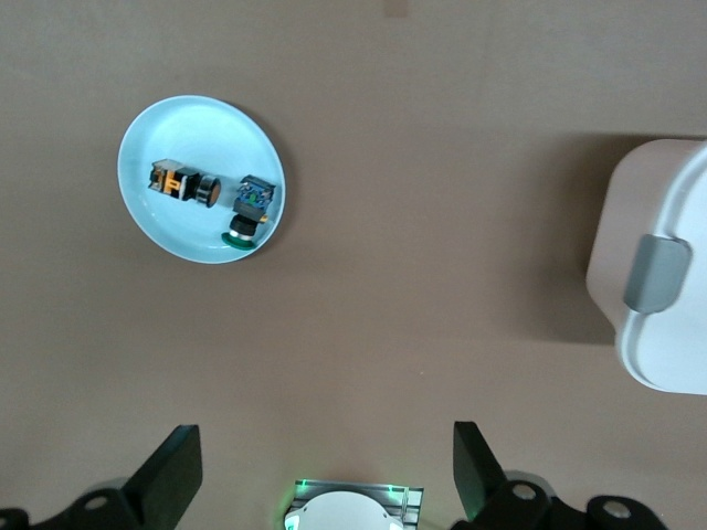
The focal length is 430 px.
Q1. Edge to edge, how wide is the light blue plate at pixel x=197, y=131 (m)?
A1. 0.184 m.

